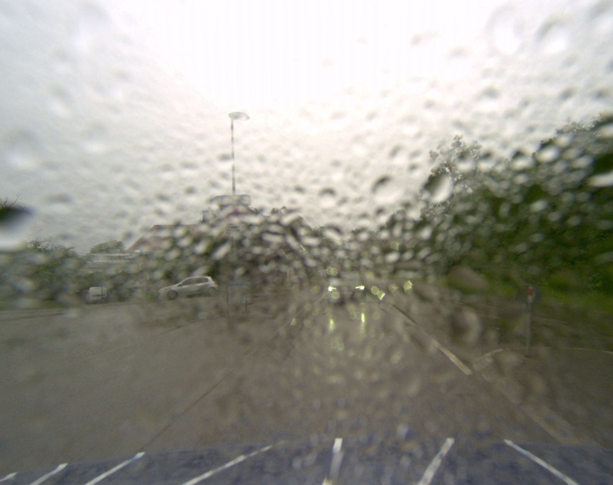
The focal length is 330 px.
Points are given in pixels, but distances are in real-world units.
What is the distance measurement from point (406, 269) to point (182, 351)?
40.5 metres

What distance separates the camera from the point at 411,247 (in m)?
40.2

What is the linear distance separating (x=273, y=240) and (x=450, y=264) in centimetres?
1545

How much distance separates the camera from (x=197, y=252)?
29.1 metres

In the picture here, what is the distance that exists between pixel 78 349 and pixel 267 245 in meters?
21.1

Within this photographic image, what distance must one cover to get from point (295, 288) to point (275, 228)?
5599 millimetres

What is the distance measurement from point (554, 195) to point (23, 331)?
19.2 meters

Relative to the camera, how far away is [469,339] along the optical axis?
6817 mm

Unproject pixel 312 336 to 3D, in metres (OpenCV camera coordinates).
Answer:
(0.18, 2.37, 8.19)

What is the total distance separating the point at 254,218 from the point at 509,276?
23.1 meters

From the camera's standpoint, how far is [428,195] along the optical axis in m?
33.8

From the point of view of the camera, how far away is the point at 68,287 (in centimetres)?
2313

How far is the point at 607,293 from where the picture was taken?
34.1ft

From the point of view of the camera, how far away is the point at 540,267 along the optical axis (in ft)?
46.5

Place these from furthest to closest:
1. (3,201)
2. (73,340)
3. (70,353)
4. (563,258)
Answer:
(3,201) > (563,258) > (73,340) > (70,353)

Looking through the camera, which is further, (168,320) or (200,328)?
(168,320)

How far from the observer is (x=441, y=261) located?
95.8 ft

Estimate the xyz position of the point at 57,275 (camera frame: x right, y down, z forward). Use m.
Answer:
(-15.46, 2.19, 22.45)

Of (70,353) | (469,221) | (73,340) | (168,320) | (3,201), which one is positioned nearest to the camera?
(70,353)

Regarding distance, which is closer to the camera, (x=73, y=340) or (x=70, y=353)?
(x=70, y=353)

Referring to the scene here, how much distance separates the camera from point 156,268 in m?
28.2

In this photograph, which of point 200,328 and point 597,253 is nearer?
point 200,328

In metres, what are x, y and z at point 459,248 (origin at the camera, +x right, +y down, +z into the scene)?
(12.37, 0.46, 25.48)
